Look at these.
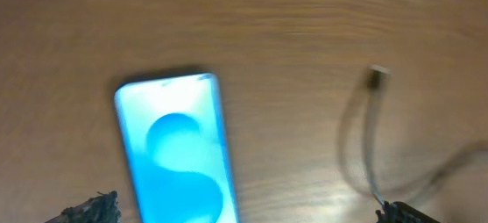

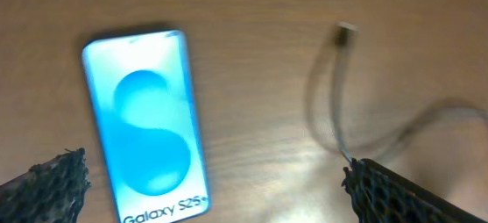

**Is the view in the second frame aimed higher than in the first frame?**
no

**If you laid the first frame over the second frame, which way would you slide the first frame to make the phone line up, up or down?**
up

